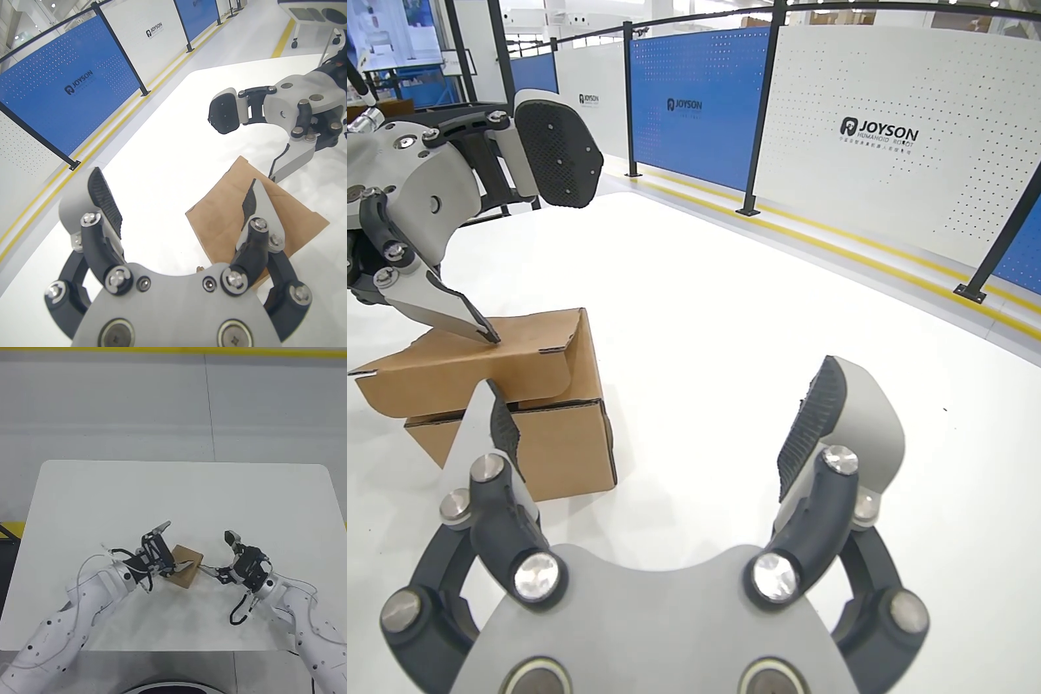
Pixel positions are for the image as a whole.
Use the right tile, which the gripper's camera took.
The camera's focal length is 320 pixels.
- what is distance of the carton seen at x=567, y=447 to the camera
(Unit: centimeters) A rough figure will do. Tell me briefly.
- Somewhere near 16 centimetres.
- what is distance of the spot at x=894, y=148 to the camera
(Unit: centimeters) A rough figure will do. Tell me briefly.
- Somewhere near 166 centimetres.
- what is distance of the spot at x=826, y=306 to the camera
(Unit: centimeters) A rough figure will do. Tell me briefly.
- Somewhere near 35 centimetres.
- what is distance of the spot at x=745, y=136 to the camera
(Unit: centimeters) A rough figure will do. Tell me briefly.
- Somewhere near 219 centimetres.
- what is distance of the spot at x=542, y=171 to the camera
(Unit: centimeters) A rough figure will do. Tell me briefly.
- Somewhere near 17 centimetres.
- what is distance of the spot at x=965, y=203 to the camera
(Unit: centimeters) A rough figure will do. Tell me briefly.
- Somewhere near 155 centimetres.
- checking depth order, the spot at x=589, y=236 or the spot at x=549, y=49 nearer the camera? Answer in a sentence.
- Pretty sure it's the spot at x=589, y=236.
